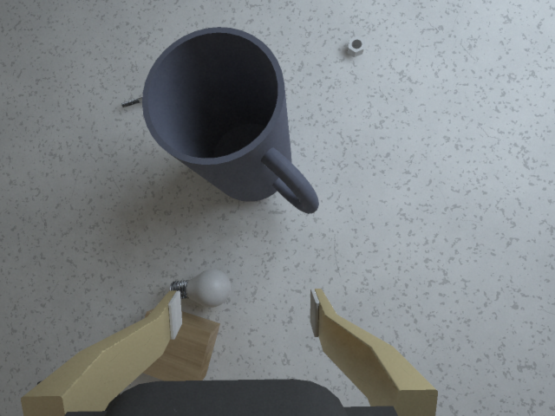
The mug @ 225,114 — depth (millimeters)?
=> Estimated at 218 millimeters.
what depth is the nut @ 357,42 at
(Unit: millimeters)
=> The camera is 246 millimeters from the nut @ 357,42.
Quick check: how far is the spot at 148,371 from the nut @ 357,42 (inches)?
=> The distance is about 12.0 inches.
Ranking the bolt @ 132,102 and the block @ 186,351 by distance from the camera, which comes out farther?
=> I'd go with the bolt.
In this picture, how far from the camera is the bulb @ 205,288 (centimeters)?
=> 20.3 centimeters.
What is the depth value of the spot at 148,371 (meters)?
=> Maybe 0.200 meters.
